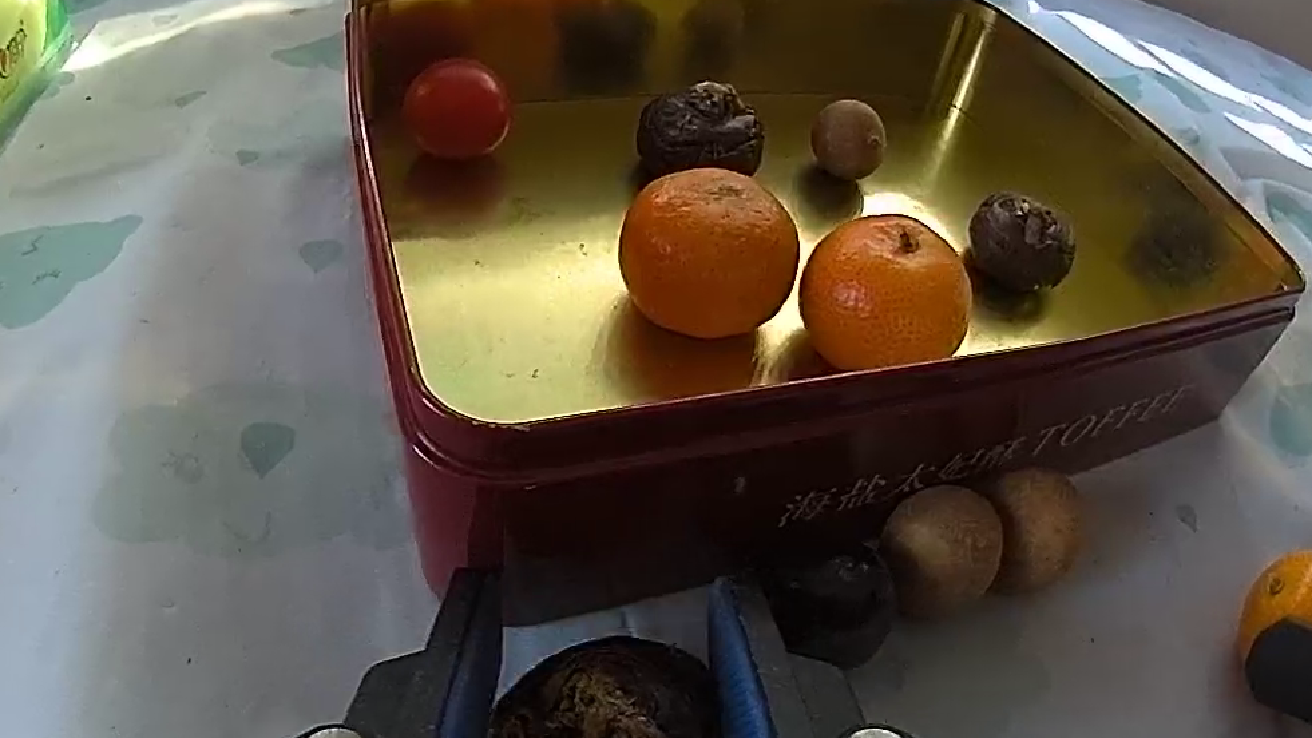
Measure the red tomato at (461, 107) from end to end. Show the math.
Physical size ≈ 2.9 cm
Opposite edges: (411, 133), (503, 87)
Size in pixels = sqrt((503 - 411)^2 + (133 - 87)^2) = 103 px
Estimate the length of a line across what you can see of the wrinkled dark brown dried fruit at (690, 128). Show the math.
Physical size ≈ 3.6 cm
Opposite edges: (636, 130), (761, 127)
Size in pixels = sqrt((761 - 636)^2 + (130 - 127)^2) = 125 px
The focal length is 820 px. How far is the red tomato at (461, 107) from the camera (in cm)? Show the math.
Distance = focal length * physical size / size in pixels = 820 * 2.9 / 103 = 23.1 cm
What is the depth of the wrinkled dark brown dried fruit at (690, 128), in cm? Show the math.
Distance = focal length * physical size / size in pixels = 820 * 3.6 / 125 = 23.6 cm
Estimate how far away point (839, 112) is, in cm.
23.9
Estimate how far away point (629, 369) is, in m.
0.183
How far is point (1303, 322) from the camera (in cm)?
23.5
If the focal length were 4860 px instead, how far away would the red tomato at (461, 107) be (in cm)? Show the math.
Distance = focal length * physical size / size in pixels = 4860 * 2.9 / 103 = 136.8 cm
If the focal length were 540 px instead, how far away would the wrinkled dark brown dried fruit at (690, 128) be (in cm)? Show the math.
Distance = focal length * physical size / size in pixels = 540 * 3.6 / 125 = 15.6 cm
